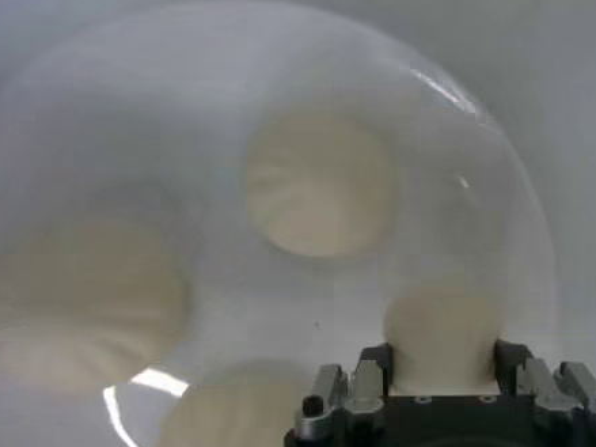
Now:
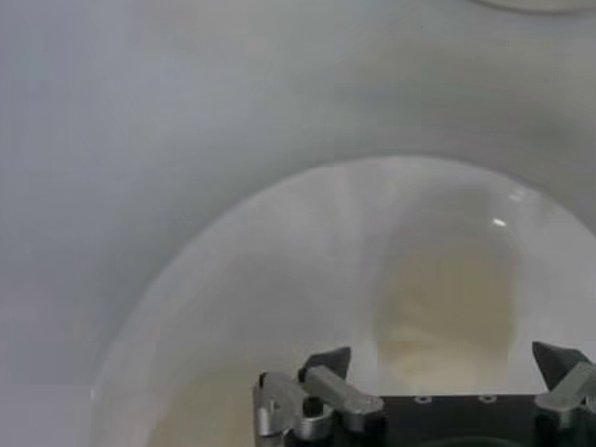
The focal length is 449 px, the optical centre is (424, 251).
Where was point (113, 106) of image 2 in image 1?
out of view
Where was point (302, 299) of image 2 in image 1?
[168, 147]
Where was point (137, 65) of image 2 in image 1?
out of view
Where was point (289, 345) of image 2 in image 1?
[154, 195]
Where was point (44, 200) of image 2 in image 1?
out of view
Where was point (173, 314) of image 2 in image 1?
[14, 143]
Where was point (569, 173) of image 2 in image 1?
[461, 49]
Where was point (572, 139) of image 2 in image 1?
[464, 15]
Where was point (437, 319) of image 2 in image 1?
[317, 182]
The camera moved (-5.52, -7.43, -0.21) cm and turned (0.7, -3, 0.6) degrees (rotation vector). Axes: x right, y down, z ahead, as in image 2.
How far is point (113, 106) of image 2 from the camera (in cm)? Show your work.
Same point in image 1: out of view, so can't triangulate
Depth ≈ 22.3 cm
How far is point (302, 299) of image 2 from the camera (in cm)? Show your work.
Same point in image 1: (168, 147)
Lens distortion: small
Without the rotation = (168, 147) rotated by (-0.7, 3, -0.6) degrees = (198, 158)
Shift in y = 158 - 299 = -141 px
Pixels from centre = 158 - 251 = -93 px
Depth = (focal length * move down - pixels from centre * move ahead) / shift = (449 * (-7.43) - (-93) * (-0.21)) / (-141) = (-3336.07 - 19.53) / (-141) = -3355.6 / (-141) = 23.8 cm
